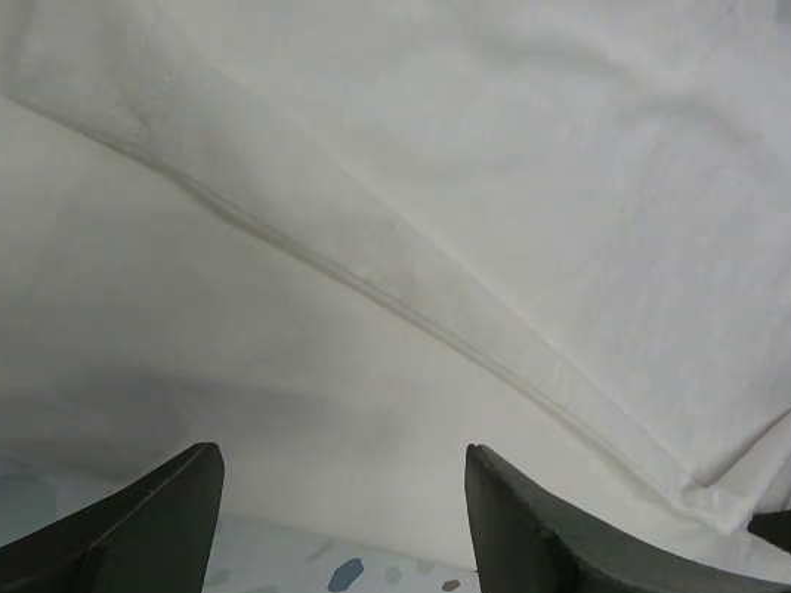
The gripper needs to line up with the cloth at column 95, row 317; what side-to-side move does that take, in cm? left 6.1
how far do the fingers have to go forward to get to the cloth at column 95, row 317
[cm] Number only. 2.2
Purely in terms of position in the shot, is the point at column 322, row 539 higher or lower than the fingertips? lower
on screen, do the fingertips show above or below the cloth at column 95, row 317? below
